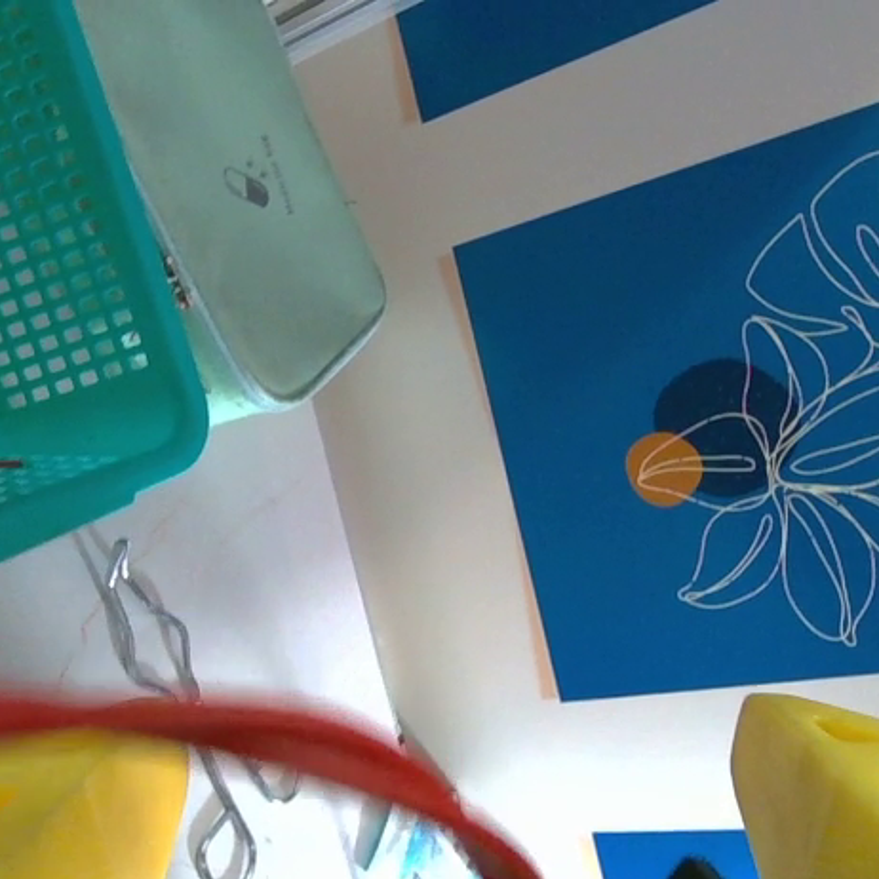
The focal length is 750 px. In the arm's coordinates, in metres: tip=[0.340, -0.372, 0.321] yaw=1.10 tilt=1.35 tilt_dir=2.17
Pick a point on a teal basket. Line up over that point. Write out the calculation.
Teal basket: at (12, 332)
Going straight down, the gripper lands: left of the picture
Gap right in the picture ≈ 0.057 m
Gap up in the picture ≈ 0.222 m
Picture right, in the arm's axes = (cos(yaw), sin(yaw)) = (cos(1.10), sin(1.10)) = (0.454, 0.891)
Picture up, in the arm's axes = (-sin(yaw), cos(yaw)) = (-0.891, 0.454)
Move = gap right × picture right + gap up × picture up = 0.057 × (0.454, 0.891) + 0.222 × (-0.891, 0.454) = (-0.172, 0.152) m
Goal = tip + move = (0.340, -0.372) + (-0.172, 0.152) = (0.168, -0.220) m
Length of the move = √((-0.172)² + 0.152²) = 0.230 m
Lined up to begin with (within 0.02 m)? 0.230 ≥ 0.02, so no
